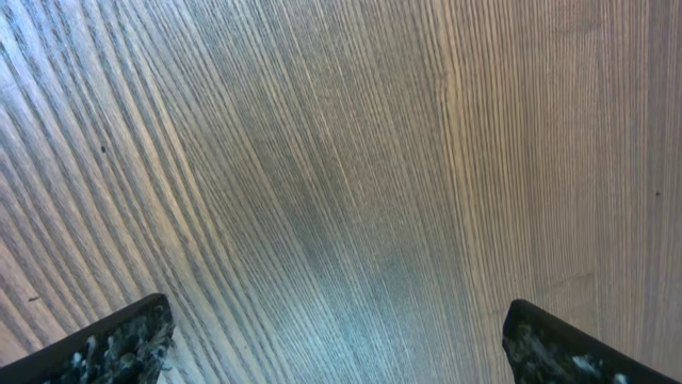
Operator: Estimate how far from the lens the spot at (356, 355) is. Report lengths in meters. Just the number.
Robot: 0.212
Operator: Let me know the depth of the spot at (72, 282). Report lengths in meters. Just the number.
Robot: 0.155
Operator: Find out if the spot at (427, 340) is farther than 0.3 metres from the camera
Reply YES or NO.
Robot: NO.
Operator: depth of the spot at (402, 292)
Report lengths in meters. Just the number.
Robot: 0.206
